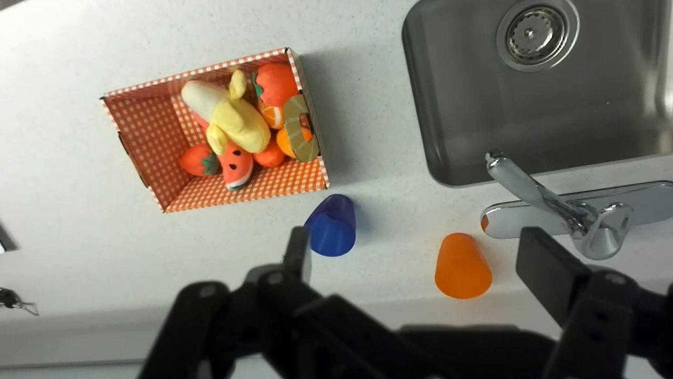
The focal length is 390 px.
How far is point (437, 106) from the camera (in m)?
0.660
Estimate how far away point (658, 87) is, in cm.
58.5
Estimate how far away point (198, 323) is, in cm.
9.5
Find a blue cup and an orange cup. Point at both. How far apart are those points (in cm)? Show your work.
Blue cup: at (333, 227), depth ≈ 62.5 cm
Orange cup: at (462, 267), depth ≈ 53.8 cm
Difference in the image plane ≈ 18.8 cm
Depth difference = 62.5 - 53.8 = 8.7 cm
Straight-line distance = √(difference in the image plane² + depth difference²) = √(18.8² + 8.7²) = 20.7 cm
